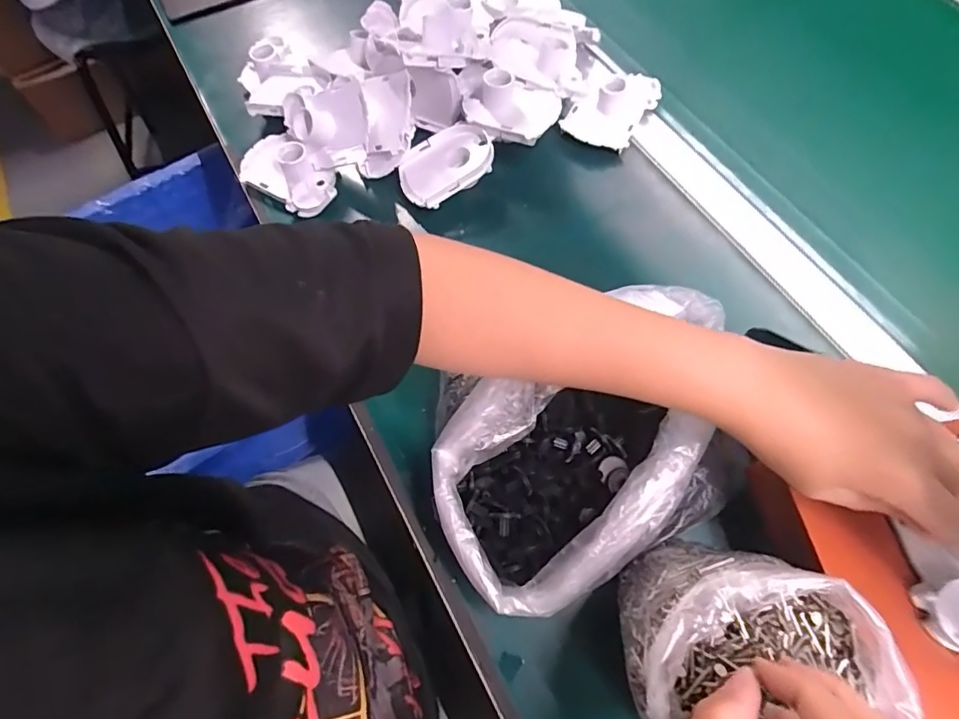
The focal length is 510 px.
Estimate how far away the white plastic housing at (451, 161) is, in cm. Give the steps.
Edge pixels: (403, 193), (490, 139)
True span: about 9.4 cm
Apparent span = sqrt((490 - 403)^2 + (193 - 139)^2) = 102 px
Depth = focal length * true span / apparent span = 510 * 9.4 / 102 = 47.0 cm
